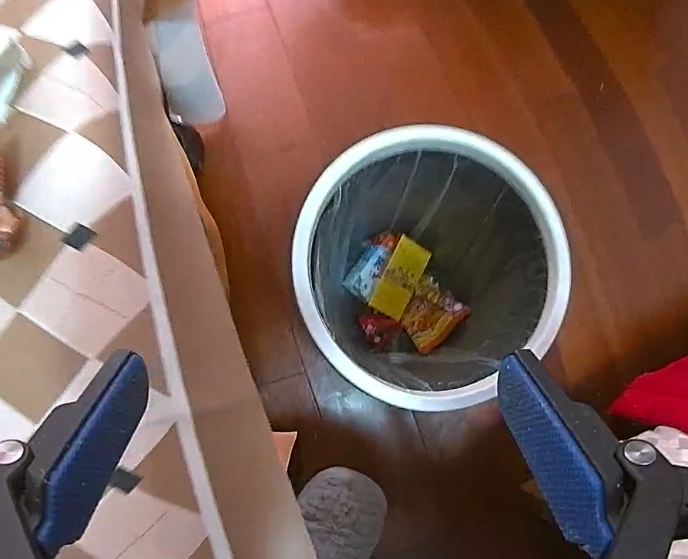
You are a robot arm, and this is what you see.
Checking: how far is pixel (230,552) from my camera right now?

Pixel (230,552) has a depth from the camera of 0.202m.

What distance separates pixel (561,426) from the camera?

The z-distance from the camera to pixel (561,426) is 0.083m.

I want to know how far pixel (628,525) is from the camera.

The depth at pixel (628,525) is 0.057m.

Distance, pixel (111,346) to pixel (69,423)?

Measured in 3D, the distance from pixel (111,346) to pixel (69,423) is 0.138m.

Find which of pixel (277,44) and pixel (111,346) lies farther from the camera.

Ranking pixel (277,44) and pixel (111,346) by depth, the farther comes out as pixel (277,44).

Depth estimate for pixel (69,423), please.

Looking through the camera, pixel (69,423) is about 0.078m away.

how far away is pixel (561,426) from pixel (628,525)

In the real scene, pixel (628,525) and pixel (561,426) are separated by 0.028m, point to point.

